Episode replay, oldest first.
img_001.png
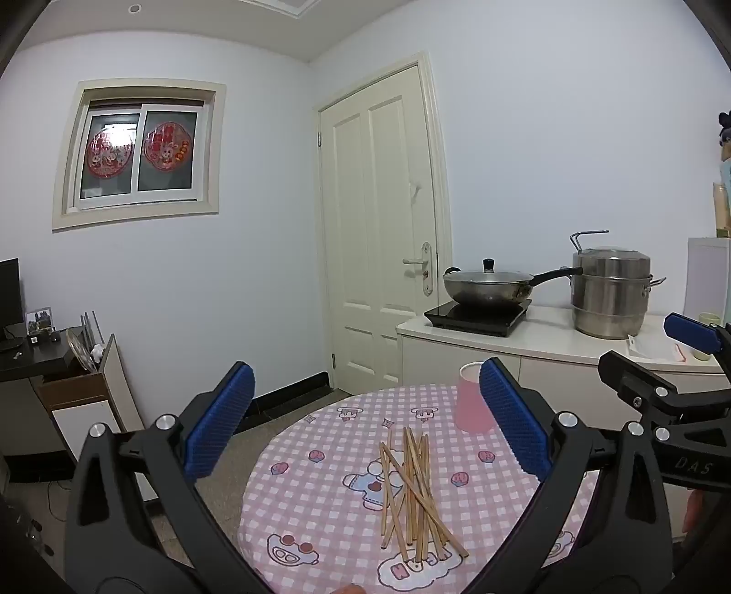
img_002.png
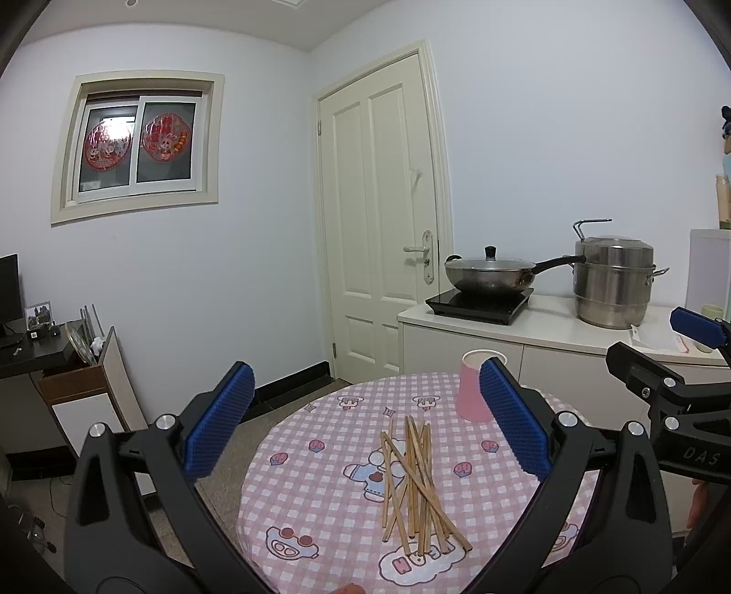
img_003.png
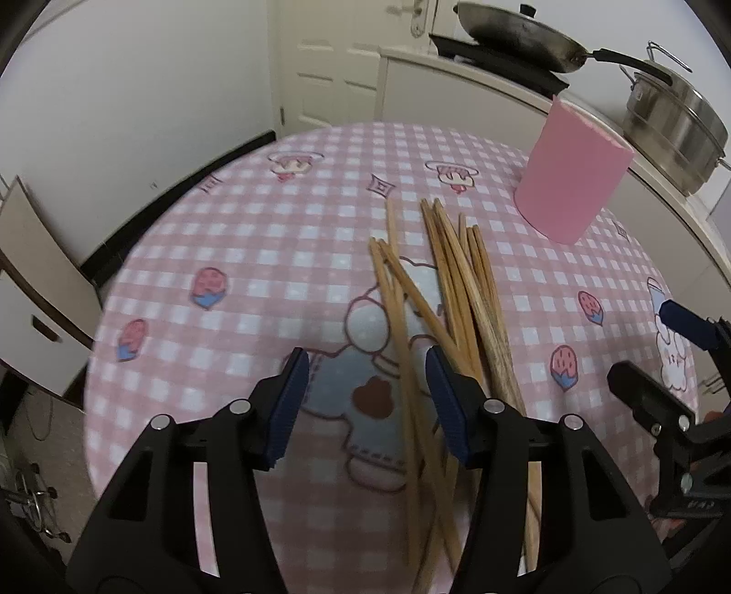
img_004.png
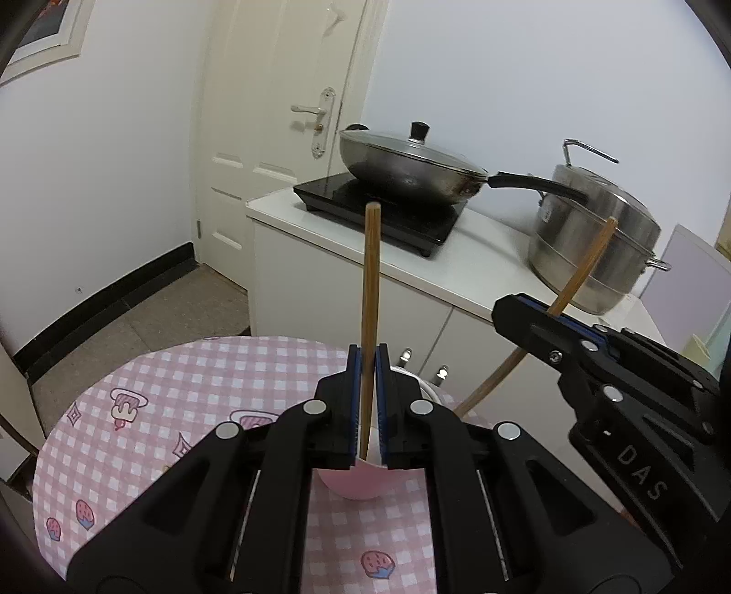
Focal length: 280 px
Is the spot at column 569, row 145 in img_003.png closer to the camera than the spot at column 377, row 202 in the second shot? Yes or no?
yes
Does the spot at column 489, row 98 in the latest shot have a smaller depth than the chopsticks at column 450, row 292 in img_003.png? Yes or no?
no
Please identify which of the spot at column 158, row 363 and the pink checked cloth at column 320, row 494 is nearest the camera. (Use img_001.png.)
the pink checked cloth at column 320, row 494
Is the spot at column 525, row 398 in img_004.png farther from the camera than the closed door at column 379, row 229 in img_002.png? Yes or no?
no
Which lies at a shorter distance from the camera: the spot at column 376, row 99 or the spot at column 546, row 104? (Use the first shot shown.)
the spot at column 546, row 104
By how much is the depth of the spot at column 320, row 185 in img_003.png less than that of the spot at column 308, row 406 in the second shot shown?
29.1 centimetres
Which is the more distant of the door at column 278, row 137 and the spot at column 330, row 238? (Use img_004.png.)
the door at column 278, row 137
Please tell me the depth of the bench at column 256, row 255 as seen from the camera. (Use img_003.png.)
approx. 17.6 centimetres
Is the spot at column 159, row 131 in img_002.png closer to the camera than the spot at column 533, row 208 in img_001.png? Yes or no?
no
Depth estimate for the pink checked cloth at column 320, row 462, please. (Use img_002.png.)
approx. 36.0 centimetres
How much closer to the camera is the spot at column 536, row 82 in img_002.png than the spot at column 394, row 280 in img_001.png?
71.3 centimetres
